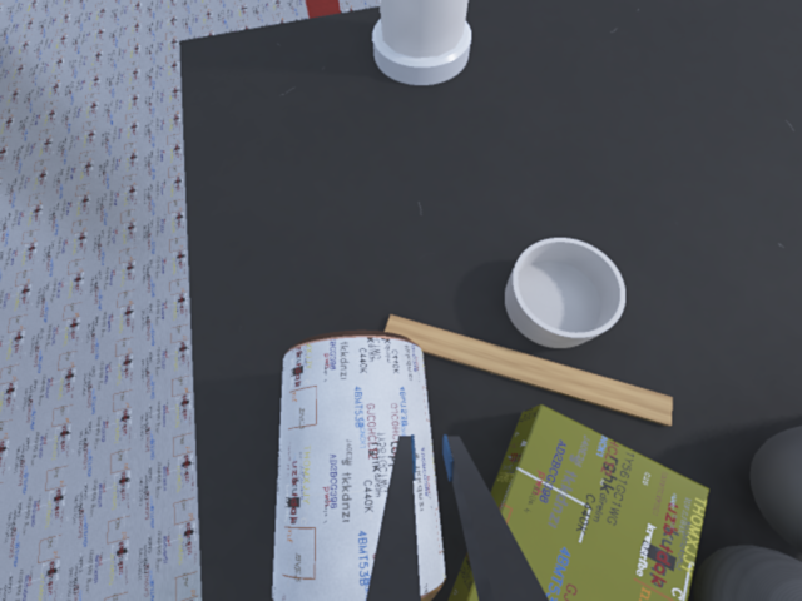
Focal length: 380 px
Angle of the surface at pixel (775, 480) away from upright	2°
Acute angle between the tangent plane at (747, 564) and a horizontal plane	70°
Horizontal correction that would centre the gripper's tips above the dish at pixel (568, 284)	13.3 centimeters
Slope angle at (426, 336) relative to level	0°
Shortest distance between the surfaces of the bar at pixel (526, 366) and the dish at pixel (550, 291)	1.0 centimeters
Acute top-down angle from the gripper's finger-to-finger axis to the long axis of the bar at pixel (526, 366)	17°
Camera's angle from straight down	23°
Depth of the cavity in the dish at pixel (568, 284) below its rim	2.3 centimeters
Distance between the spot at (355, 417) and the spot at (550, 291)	16.4 centimeters
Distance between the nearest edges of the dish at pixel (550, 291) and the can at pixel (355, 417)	6.8 centimeters
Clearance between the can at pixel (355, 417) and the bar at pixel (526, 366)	1.4 centimeters
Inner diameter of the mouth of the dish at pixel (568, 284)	6.2 centimeters
